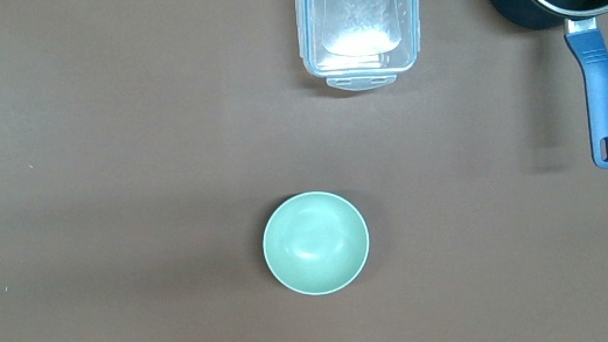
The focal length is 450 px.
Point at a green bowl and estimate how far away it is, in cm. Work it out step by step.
Position in the image: (314, 242)
Opposite edges: (263, 243), (368, 243)
Size in pixels = 368 - 263 = 105 px
Actual size ≈ 13.9 cm
Depth = focal length · actual size / size in pixels = 450 · 13.9 / 105 = 59.6 cm
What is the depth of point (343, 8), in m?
0.525
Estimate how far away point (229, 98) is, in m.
0.591
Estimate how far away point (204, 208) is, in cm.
61.1
